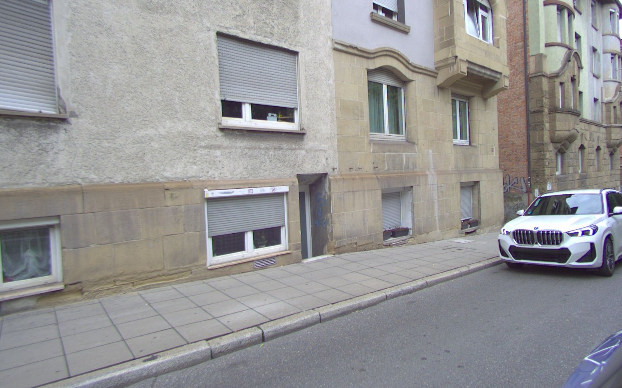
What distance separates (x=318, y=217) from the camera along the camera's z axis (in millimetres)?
8371

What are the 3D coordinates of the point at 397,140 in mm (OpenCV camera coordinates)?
(2461, -1457, 9792)

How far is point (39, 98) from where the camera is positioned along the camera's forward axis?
4806 mm

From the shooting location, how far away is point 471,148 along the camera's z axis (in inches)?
477

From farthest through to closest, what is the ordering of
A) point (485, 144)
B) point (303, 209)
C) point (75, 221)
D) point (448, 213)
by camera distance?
1. point (485, 144)
2. point (448, 213)
3. point (303, 209)
4. point (75, 221)

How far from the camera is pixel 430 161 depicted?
1058 centimetres

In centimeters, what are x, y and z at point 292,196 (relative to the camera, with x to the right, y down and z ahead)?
(-37, 5, 724)

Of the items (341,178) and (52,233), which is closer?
(52,233)

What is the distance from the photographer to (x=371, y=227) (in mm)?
8772

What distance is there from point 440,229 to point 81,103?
9.58m

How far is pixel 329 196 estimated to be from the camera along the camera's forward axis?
8027 mm

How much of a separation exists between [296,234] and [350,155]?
2422 mm

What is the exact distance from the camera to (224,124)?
20.7ft

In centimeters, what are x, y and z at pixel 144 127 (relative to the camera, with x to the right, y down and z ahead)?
(-263, -101, 554)

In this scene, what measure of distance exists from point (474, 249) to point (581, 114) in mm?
14761

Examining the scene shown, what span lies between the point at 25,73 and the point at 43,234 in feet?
6.98

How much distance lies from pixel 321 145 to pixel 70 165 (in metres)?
4.67

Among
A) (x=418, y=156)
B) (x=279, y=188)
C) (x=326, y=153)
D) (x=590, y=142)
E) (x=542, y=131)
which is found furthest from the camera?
(x=590, y=142)

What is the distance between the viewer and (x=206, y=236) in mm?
6073

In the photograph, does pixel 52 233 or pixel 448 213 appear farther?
pixel 448 213

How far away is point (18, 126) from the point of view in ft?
15.0

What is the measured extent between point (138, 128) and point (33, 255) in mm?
2220

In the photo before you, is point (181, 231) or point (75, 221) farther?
point (181, 231)
